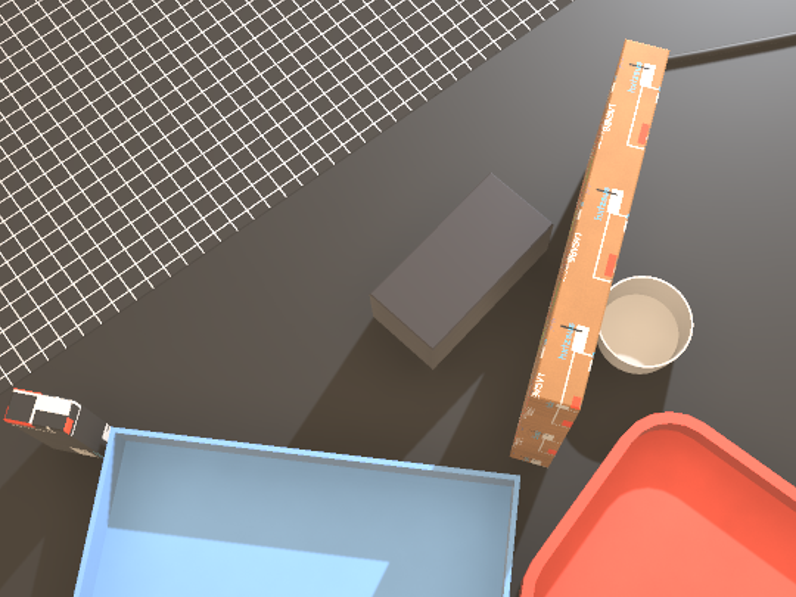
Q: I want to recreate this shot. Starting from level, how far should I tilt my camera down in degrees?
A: 71
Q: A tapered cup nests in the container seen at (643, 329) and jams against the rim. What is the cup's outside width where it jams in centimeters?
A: 5.5
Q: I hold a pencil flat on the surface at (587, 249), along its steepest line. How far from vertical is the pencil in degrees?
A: 90
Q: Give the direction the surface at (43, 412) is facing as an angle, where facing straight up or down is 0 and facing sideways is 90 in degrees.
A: 0
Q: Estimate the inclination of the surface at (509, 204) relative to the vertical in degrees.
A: 90
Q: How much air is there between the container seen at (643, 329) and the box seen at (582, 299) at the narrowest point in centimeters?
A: 0.4
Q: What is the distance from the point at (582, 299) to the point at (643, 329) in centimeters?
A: 16.3
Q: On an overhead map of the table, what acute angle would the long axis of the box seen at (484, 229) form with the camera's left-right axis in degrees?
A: 47
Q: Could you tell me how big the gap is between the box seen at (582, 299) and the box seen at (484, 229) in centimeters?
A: 1.1
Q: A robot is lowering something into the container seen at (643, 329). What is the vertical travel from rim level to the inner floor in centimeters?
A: 2.3
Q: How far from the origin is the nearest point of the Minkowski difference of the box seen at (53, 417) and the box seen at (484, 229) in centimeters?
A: 16.7
